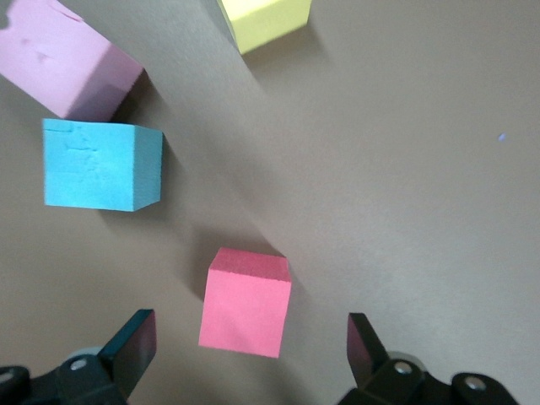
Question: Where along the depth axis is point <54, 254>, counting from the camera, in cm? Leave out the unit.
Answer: 28.8

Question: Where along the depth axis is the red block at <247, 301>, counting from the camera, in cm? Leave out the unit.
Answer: 23.2

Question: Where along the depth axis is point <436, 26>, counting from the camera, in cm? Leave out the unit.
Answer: 26.3

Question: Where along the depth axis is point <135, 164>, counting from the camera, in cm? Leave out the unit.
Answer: 22.3

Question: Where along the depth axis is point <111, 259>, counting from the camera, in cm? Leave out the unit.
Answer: 28.9

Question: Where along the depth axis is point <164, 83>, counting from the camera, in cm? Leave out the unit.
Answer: 26.9

